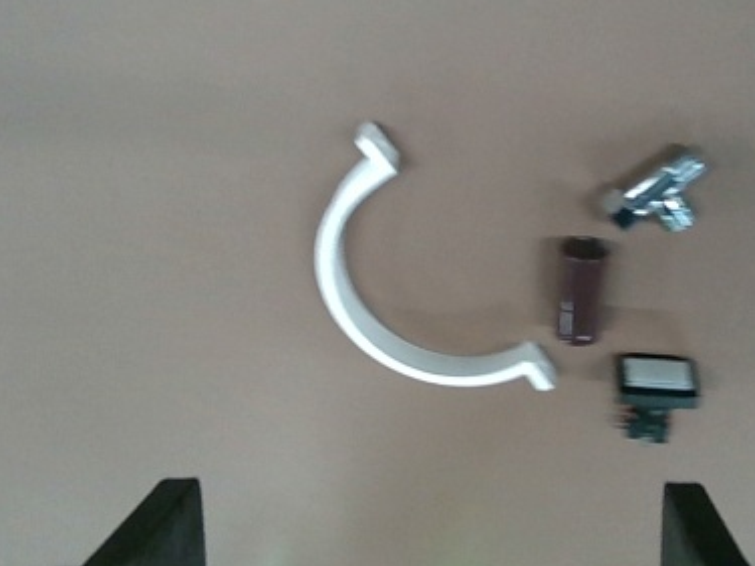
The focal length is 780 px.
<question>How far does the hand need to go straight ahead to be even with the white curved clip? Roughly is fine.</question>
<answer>334 millimeters.</answer>
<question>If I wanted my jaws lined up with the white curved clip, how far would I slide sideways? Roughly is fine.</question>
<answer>39 millimeters right.</answer>
